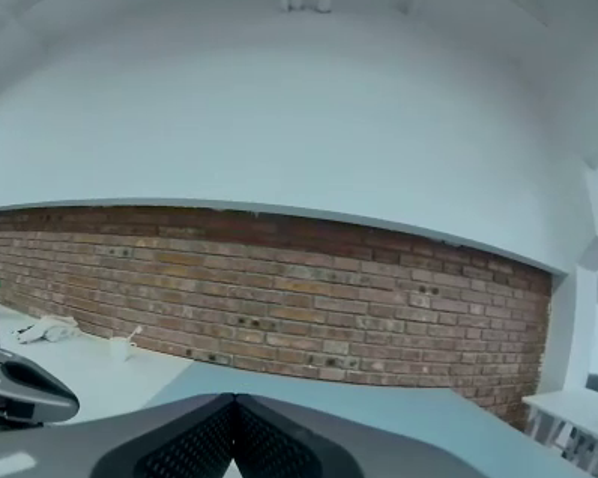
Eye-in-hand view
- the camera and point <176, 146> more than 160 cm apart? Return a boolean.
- False
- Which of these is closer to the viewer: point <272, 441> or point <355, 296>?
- Point <272, 441>
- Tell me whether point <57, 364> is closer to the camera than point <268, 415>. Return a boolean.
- False
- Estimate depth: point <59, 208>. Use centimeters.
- 84.2 cm
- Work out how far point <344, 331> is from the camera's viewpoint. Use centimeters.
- 87.8 cm
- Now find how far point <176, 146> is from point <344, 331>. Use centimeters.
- 101.8 cm
